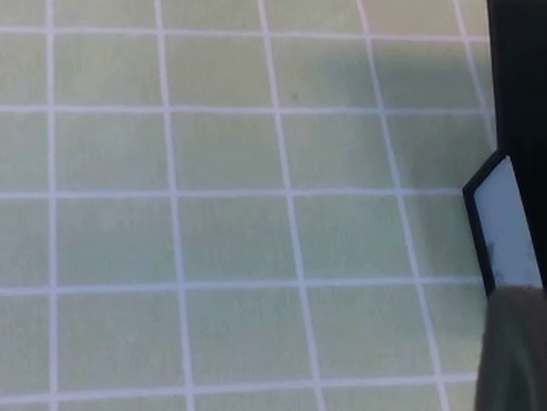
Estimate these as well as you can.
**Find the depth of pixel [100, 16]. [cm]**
40.3 cm

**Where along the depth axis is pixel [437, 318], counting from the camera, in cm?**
37.2 cm

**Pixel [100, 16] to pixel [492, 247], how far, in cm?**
19.3 cm

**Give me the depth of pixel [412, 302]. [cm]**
37.3 cm

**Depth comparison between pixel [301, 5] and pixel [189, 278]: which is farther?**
pixel [301, 5]

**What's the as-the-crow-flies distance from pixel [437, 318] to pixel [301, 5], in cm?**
15.7 cm

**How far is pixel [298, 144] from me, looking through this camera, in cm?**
39.5 cm

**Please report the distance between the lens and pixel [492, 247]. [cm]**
37.9 cm

